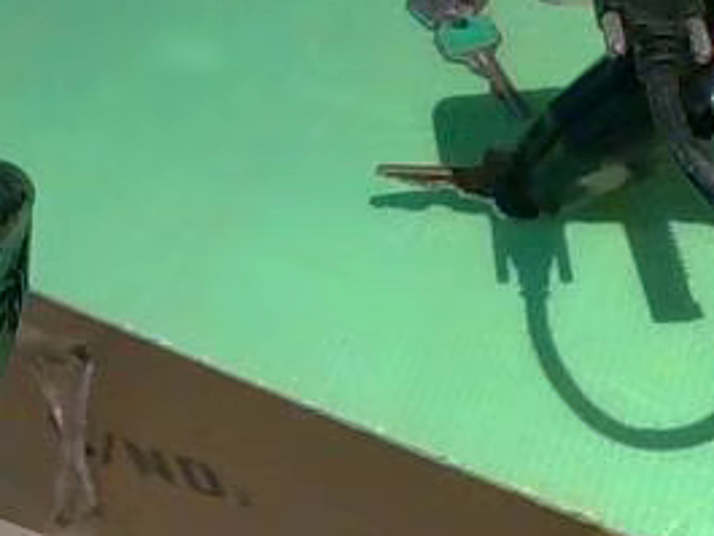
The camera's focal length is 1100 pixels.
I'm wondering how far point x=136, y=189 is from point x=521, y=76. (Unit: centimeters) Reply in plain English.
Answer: Going straight from point x=521, y=76 to point x=136, y=189 covers 13 cm.
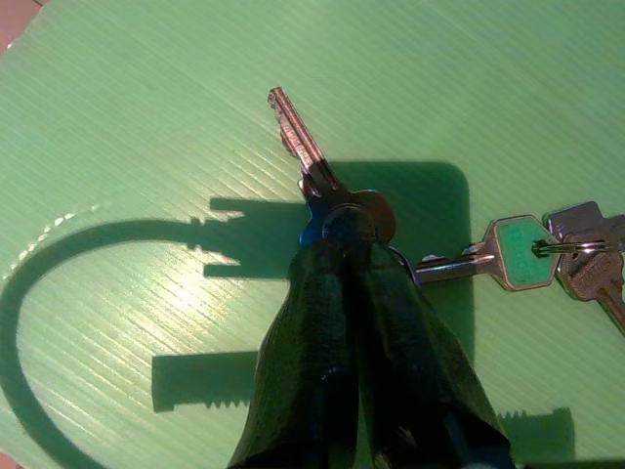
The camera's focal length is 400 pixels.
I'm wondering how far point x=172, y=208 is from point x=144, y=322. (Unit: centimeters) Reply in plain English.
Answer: Going straight from point x=144, y=322 to point x=172, y=208 covers 4 cm.
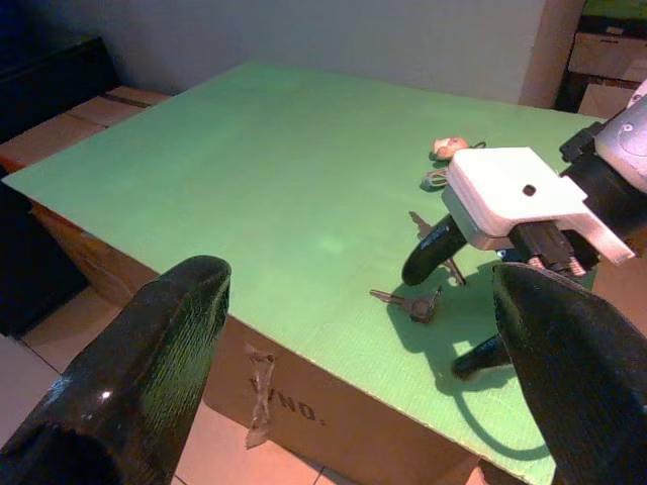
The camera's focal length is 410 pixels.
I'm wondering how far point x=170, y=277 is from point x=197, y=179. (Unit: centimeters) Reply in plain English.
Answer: Going straight from point x=197, y=179 to point x=170, y=277 covers 40 cm.
